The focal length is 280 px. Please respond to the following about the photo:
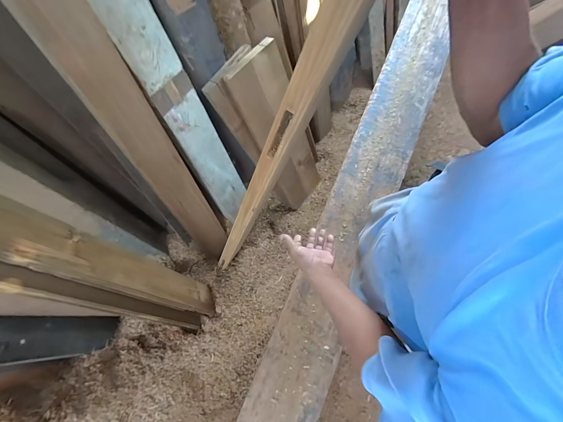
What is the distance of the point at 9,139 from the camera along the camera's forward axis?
651 millimetres

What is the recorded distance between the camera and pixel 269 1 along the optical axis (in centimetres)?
92.2

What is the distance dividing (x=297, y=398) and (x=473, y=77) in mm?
706

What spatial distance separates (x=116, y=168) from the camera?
2.652 ft

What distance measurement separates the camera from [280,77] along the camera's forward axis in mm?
886

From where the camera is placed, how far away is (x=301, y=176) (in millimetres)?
1198

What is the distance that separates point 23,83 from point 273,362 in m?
0.818

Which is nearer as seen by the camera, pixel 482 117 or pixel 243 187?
pixel 482 117

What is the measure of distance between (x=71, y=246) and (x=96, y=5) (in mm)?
477

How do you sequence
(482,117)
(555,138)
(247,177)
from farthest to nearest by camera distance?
(247,177) → (482,117) → (555,138)

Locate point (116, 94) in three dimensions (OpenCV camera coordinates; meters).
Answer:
(-0.356, -0.249, 0.618)

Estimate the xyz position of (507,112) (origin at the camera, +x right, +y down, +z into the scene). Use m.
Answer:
(0.269, -0.116, 0.346)

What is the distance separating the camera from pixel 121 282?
0.690 metres

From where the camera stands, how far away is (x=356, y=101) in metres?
1.503

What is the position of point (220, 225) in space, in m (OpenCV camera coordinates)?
(-0.239, 0.060, 1.099)

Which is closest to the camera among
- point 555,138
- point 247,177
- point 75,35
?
point 555,138

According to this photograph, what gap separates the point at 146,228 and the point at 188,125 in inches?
18.55

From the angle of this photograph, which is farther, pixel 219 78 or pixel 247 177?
pixel 247 177

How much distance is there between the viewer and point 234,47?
862mm

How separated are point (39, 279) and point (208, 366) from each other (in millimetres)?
603

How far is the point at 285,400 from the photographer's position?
25.54 inches

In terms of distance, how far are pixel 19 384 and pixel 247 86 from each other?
1.061m

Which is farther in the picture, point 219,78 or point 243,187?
point 243,187
